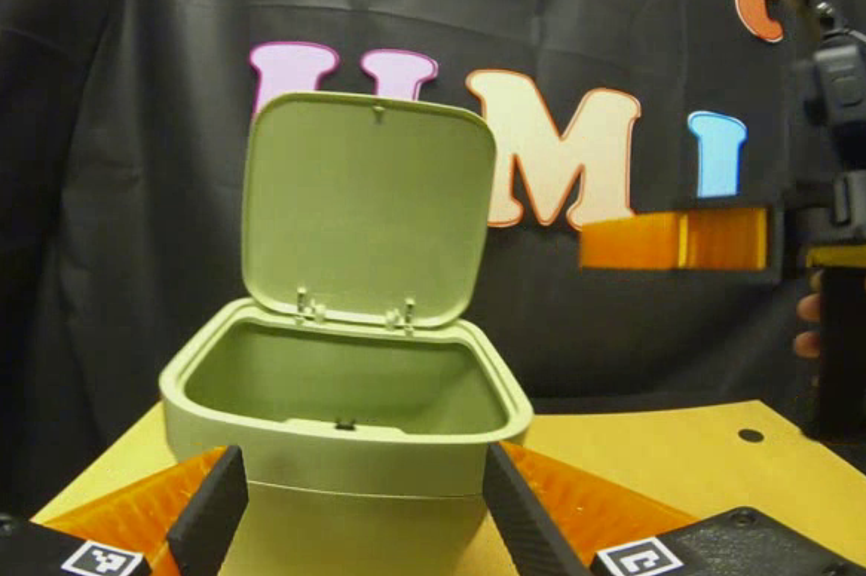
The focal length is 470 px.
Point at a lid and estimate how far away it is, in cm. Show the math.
Position in the image: (372, 165)
Endpoints: (243, 195), (485, 223)
Size in pixels = sqrt((485 - 243)^2 + (223 - 195)^2) = 244 px
Physical size ≈ 18.1 cm
Distance = focal length * physical size / size in pixels = 470 * 18.1 / 244 = 34.9 cm
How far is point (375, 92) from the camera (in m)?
0.717
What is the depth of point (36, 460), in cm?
58.6
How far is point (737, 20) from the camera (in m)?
0.662
